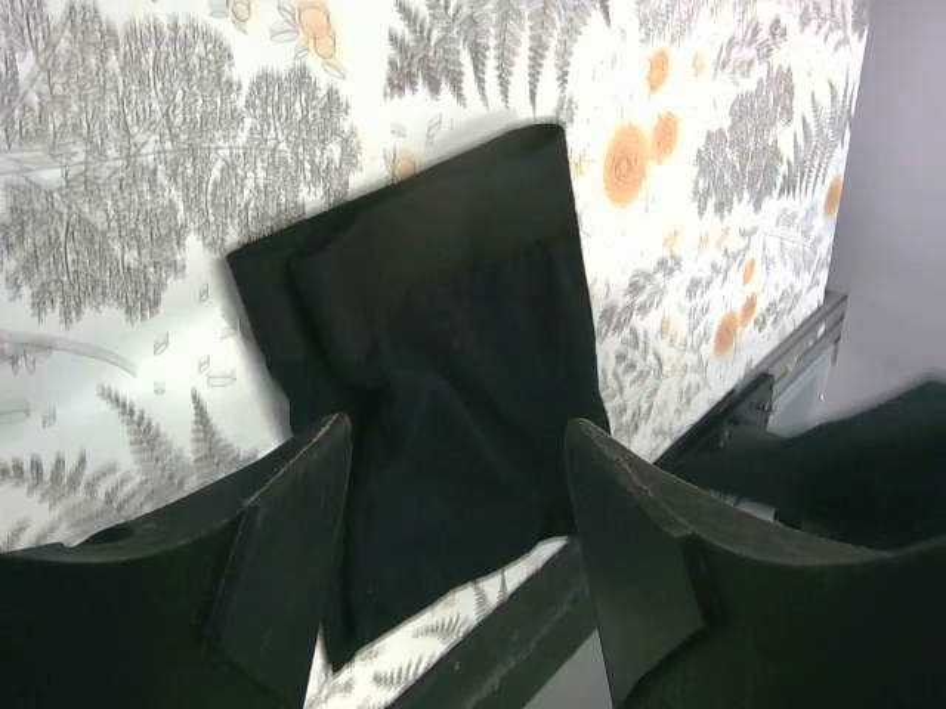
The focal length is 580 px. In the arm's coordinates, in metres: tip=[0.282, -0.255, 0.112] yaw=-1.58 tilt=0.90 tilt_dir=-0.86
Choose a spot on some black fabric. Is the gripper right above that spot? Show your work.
Black fabric: pixel (422, 309)
Going straight down, the gripper lands at: (287, 348)
Error right in the picture: about 0.059 m
Error up in the picture: about 0.005 m
Picture right, in the arm's axes = (cos(yaw), sin(yaw)) = (cos(-1.58), sin(-1.58)) = (-0.009, -1.000)
Picture up, in the arm's axes = (-sin(yaw), cos(yaw)) = (1.000, -0.009)
Move = error right * picture right + error up * picture up = 0.059 * (-0.009, -1.000) + 0.005 * (1.000, -0.009) = (0.004, -0.059) m
Goal = tip + move = (0.282, -0.255) + (0.004, -0.059) = (0.286, -0.314) m
Distance to move = sqrt(0.004^2 + (-0.059)^2) = 0.059 m
Lined up (within 0.02 m)? 0.059 >= 0.02, so no
